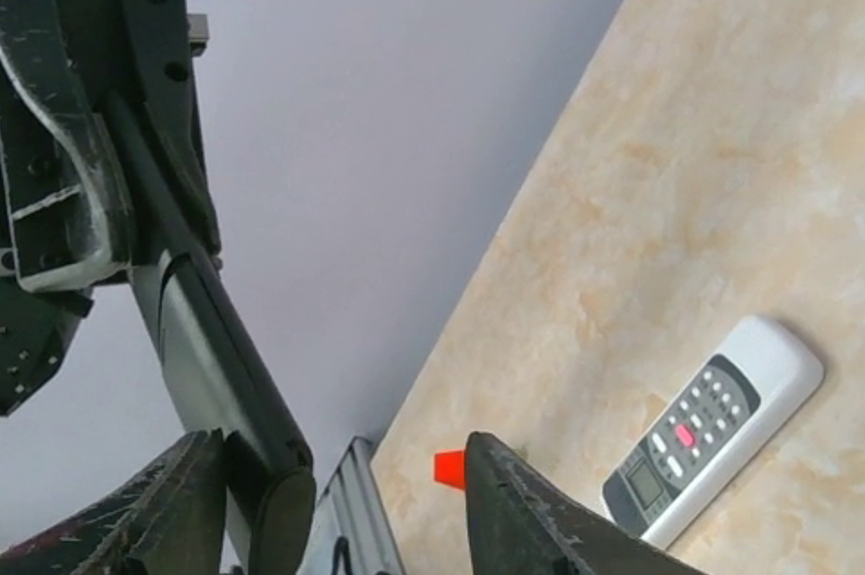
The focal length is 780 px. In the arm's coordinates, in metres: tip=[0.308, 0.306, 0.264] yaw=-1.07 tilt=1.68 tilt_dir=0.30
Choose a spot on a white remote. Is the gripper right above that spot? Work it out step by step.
White remote: at (757, 380)
Where the gripper would land: (343, 446)
Offset right in the image ≈ -0.014 m, after correcting for the viewing angle (in raw pixels, the point is right of the landing spot)
Offset up in the image ≈ 0.174 m
Image right, in the arm's axes = (cos(yaw), sin(yaw)) = (cos(-1.07), sin(-1.07)) = (0.480, -0.877)
Image up, in the arm's axes = (-sin(yaw), cos(yaw)) = (0.877, 0.480)
Move = offset right · image right + offset up · image up = -0.014 · (0.480, -0.877) + 0.174 · (0.877, 0.480) = (0.146, 0.096) m
New position = tip + move = (0.308, 0.306) + (0.146, 0.096) = (0.454, 0.402) m
Length of the move = √(0.146² + 0.096²) = 0.175 m
Lined up (within 0.02 m)? 0.175 ≥ 0.02, so no
